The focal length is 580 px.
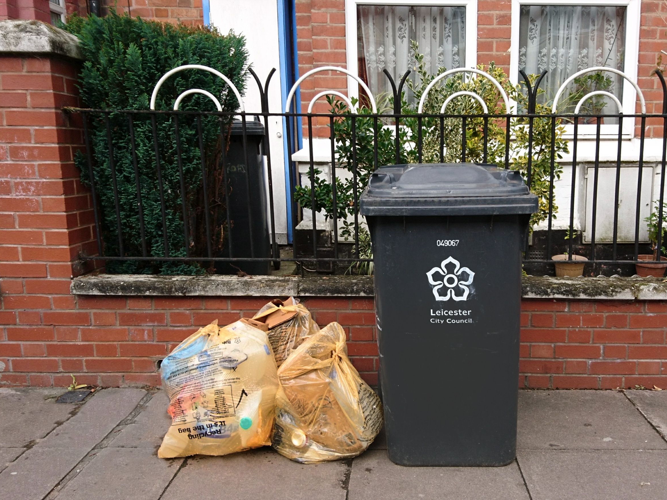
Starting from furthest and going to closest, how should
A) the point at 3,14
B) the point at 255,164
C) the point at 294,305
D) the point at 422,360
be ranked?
the point at 3,14 > the point at 255,164 > the point at 294,305 > the point at 422,360

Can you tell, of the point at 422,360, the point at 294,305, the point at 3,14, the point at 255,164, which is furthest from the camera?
the point at 3,14

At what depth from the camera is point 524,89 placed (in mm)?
5244

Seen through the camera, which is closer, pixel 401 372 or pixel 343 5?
pixel 401 372

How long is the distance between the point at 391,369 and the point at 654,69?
4.10 meters

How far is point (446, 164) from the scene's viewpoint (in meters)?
2.57

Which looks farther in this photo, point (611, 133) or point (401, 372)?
point (611, 133)

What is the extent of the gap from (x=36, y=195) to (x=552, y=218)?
2.98m

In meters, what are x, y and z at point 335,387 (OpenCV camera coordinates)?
(0.01, 0.60, 2.54)

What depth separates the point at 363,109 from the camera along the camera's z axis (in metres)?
3.54

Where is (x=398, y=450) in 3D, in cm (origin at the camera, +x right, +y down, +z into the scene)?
(29, 89, 259)

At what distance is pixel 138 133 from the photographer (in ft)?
10.8

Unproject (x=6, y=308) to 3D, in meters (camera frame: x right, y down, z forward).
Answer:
(-1.87, 0.34, 3.31)

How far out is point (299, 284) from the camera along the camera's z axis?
3.23 metres

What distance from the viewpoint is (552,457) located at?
2.64 meters

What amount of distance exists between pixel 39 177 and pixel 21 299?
72cm

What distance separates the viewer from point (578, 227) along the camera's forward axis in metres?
4.91

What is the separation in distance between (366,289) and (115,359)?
151 cm

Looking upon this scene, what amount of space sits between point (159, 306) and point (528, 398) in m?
2.11

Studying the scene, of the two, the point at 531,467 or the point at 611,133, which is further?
the point at 611,133

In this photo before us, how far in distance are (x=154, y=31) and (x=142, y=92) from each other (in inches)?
13.9

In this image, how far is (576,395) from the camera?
322 cm

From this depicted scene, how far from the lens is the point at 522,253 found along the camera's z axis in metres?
2.45
